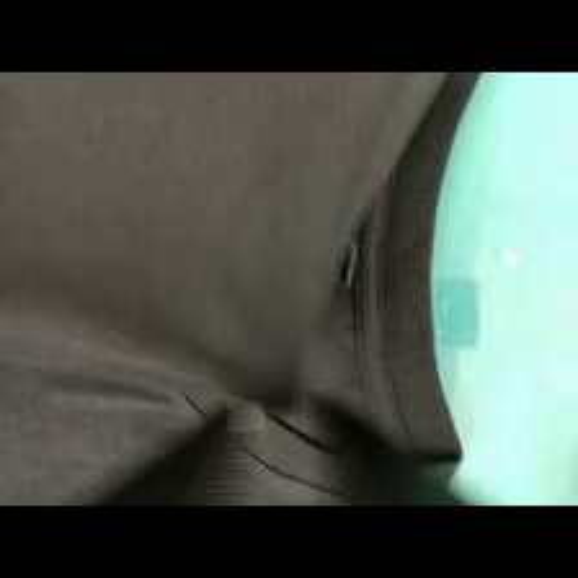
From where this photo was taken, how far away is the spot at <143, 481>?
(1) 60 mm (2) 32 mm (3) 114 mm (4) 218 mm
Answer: (3)
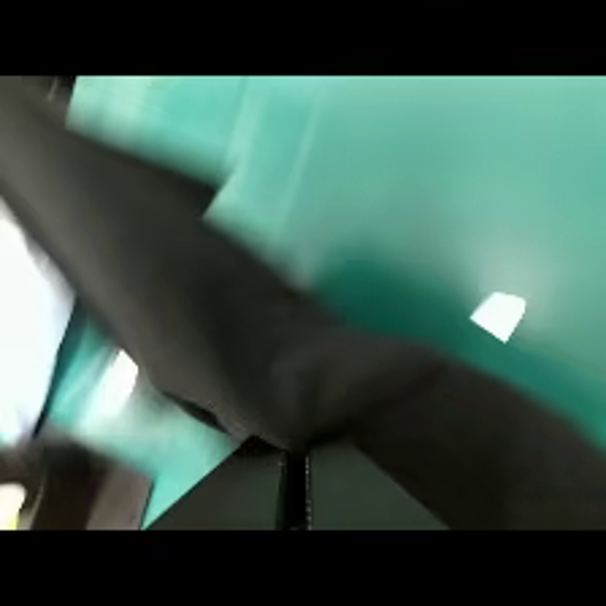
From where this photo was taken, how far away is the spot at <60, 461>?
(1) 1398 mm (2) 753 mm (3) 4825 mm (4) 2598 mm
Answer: (2)
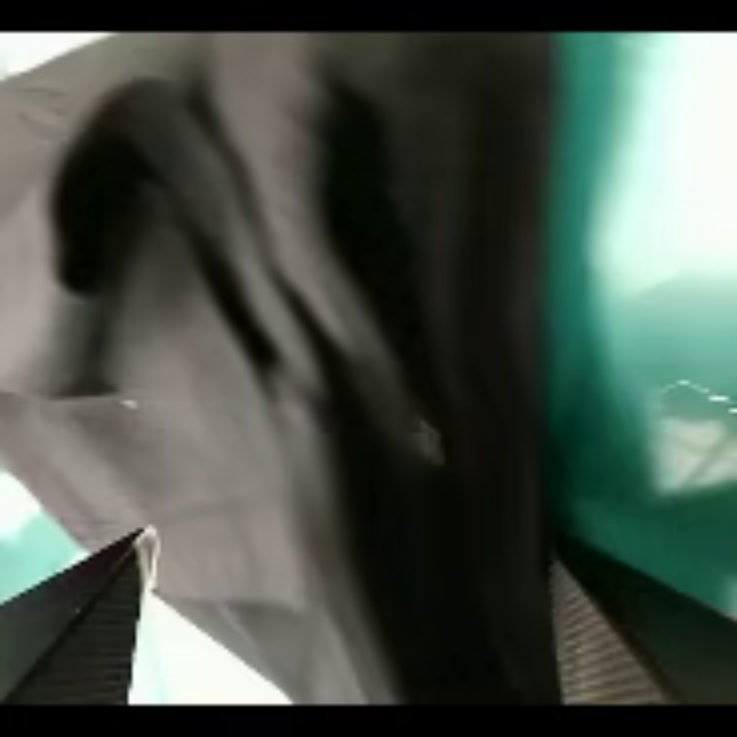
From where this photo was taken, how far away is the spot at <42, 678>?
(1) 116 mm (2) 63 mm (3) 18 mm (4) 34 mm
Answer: (1)
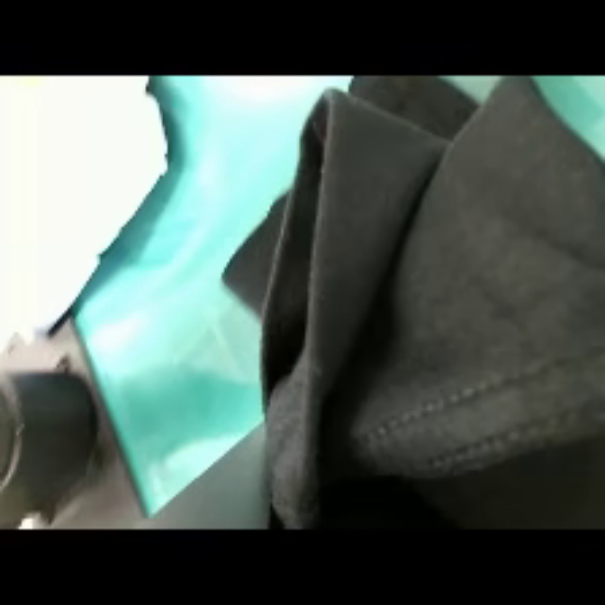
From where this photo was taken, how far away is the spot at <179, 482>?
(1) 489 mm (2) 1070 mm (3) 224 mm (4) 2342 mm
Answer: (1)
